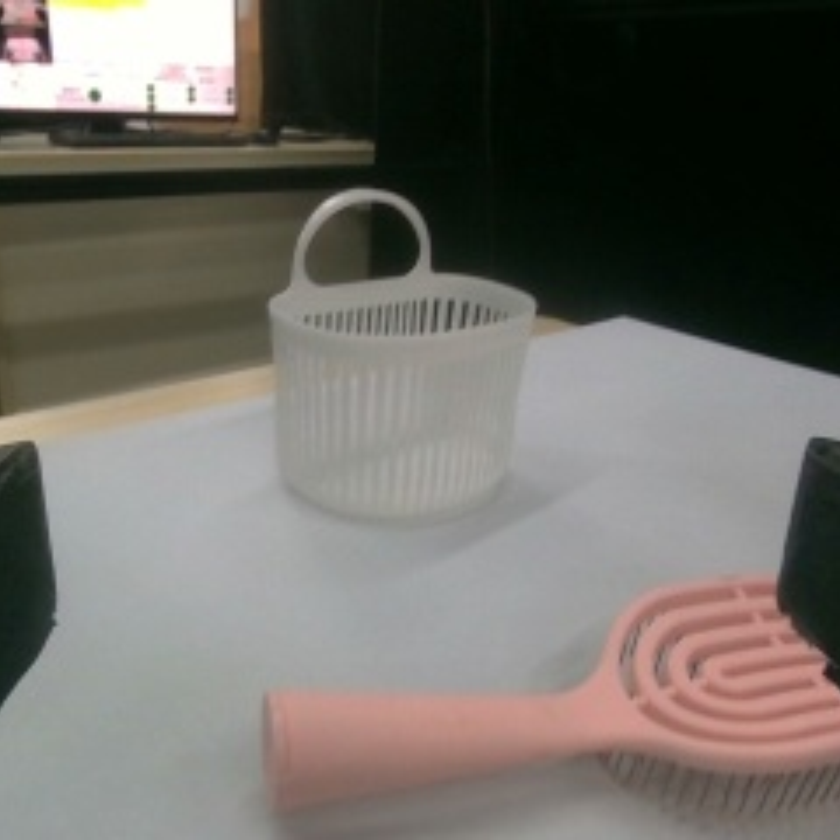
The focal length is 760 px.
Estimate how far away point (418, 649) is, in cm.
27.8
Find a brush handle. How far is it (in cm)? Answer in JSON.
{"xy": [355, 743], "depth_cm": 19.6}
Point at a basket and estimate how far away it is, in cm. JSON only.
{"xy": [400, 348], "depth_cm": 31.4}
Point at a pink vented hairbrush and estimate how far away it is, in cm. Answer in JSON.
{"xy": [715, 722], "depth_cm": 21.4}
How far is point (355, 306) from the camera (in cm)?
39.9
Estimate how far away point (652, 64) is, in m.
1.180
